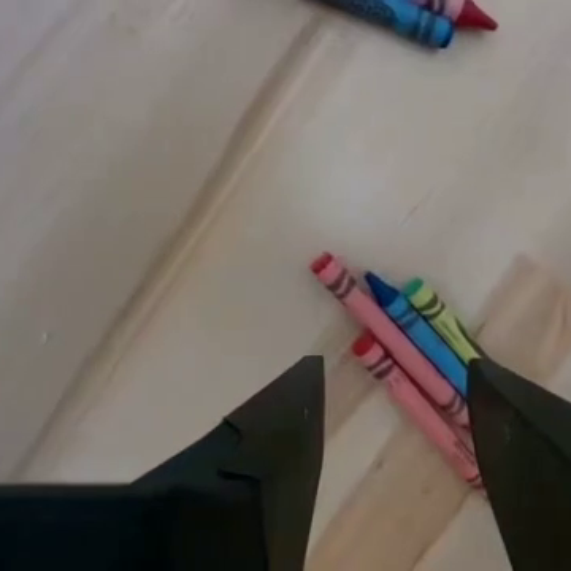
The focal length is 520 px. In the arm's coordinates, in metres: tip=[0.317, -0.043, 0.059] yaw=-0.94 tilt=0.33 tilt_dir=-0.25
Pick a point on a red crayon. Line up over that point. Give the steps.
Red crayon: at (332, 272)
Going straight down, the gripper lands at: (332, 321)
Gap right in the image ≈ 0.000 m
Gap up in the image ≈ 0.017 m
Image right, in the arm's axes = (cos(yaw), sin(yaw)) = (cos(-0.94), sin(-0.94)) = (0.590, -0.808)
Image up, in the arm's axes = (-sin(yaw), cos(yaw)) = (0.808, 0.590)
Move = gap right × image right + gap up × image up = 0.000 × (0.590, -0.808) + 0.017 × (0.808, 0.590) = (0.014, 0.010) m
New position = tip + move = (0.317, -0.043) + (0.014, 0.010) = (0.331, -0.033) m
Distance to move = √(0.014² + 0.010²) = 0.017 m
Lined up before the move (within 0.02 m)? 0.017 < 0.02, so yes
